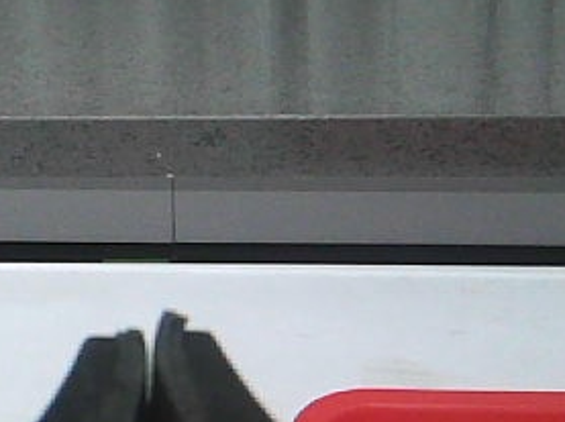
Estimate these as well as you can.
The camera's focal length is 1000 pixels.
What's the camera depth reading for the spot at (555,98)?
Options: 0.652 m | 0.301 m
0.652 m
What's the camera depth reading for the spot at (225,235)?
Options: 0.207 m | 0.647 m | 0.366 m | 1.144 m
0.647 m
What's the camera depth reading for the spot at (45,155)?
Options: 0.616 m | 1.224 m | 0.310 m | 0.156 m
0.616 m
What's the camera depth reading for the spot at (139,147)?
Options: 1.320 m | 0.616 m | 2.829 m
0.616 m
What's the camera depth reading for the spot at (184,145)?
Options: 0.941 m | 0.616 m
0.616 m
